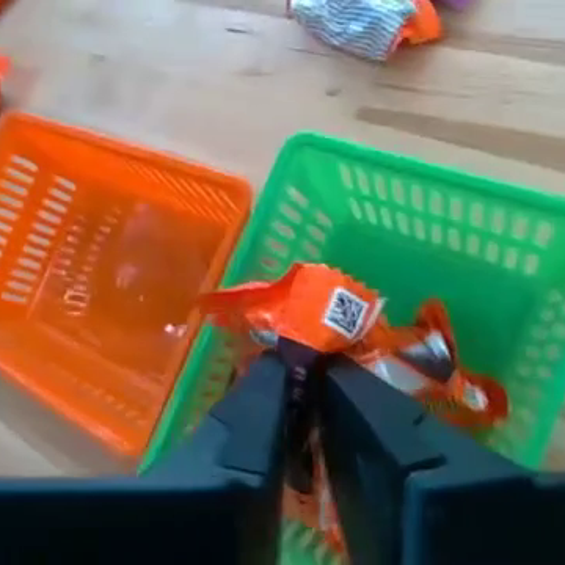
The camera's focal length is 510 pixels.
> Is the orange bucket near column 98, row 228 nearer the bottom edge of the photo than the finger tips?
no
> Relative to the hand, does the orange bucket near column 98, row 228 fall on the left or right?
left
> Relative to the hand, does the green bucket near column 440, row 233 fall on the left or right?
right
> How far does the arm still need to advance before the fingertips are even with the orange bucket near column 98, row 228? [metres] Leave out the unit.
0.18
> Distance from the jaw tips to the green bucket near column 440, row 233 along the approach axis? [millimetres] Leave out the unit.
99
